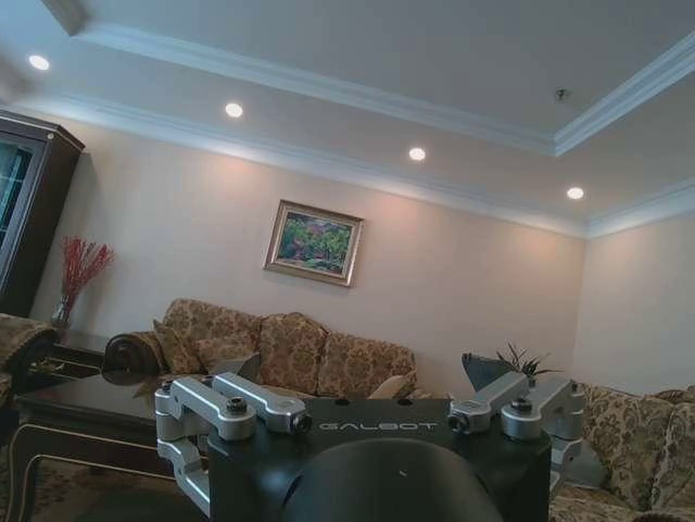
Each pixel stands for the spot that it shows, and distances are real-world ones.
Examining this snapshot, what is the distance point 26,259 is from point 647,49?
411.4 cm

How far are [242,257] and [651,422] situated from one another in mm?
2907

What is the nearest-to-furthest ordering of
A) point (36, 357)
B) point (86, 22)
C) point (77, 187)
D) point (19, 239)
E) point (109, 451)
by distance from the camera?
point (109, 451) → point (36, 357) → point (86, 22) → point (19, 239) → point (77, 187)

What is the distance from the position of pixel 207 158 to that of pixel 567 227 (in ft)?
10.878

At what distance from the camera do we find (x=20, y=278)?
311.9 cm

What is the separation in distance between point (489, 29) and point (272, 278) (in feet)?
7.775

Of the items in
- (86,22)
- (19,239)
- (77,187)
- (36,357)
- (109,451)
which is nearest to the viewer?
(109,451)

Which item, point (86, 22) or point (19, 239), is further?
point (19, 239)

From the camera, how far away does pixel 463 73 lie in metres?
2.461

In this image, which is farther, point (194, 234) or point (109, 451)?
point (194, 234)

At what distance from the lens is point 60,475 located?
197.0cm

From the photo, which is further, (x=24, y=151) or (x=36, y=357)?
(x=24, y=151)

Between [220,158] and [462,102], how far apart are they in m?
2.058

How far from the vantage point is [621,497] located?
1917 millimetres

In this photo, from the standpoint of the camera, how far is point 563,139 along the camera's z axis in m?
2.848

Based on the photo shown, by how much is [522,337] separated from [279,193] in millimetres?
2482

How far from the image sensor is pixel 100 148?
11.717 ft

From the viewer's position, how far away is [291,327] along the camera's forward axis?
3.301 m

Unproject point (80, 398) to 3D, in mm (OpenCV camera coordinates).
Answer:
(-963, 494, 1554)

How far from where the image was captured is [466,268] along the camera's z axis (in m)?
3.765

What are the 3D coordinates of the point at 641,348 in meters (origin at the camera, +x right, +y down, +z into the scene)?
(2.168, 0.607, 3.039)

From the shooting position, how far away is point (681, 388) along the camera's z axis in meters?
2.656

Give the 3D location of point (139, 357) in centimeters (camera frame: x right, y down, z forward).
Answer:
(-123.2, 56.4, 257.3)
